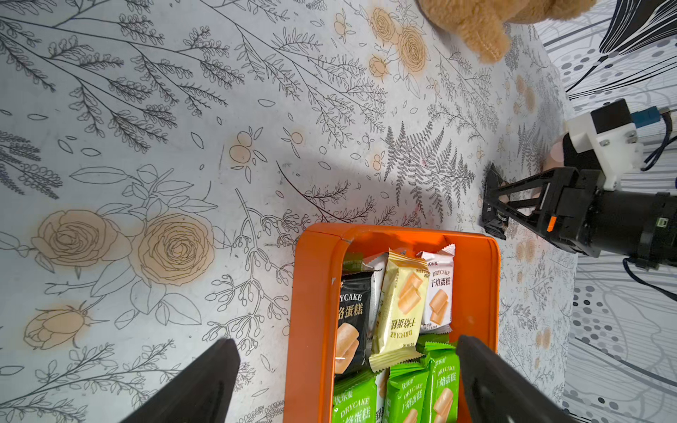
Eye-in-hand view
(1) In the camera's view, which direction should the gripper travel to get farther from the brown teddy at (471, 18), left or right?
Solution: Left.
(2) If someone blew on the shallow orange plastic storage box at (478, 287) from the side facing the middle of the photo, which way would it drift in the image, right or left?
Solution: Right.
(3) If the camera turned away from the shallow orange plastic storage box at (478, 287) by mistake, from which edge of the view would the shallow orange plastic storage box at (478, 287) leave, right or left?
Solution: Right.
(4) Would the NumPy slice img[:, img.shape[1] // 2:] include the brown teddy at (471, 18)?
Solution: Yes.
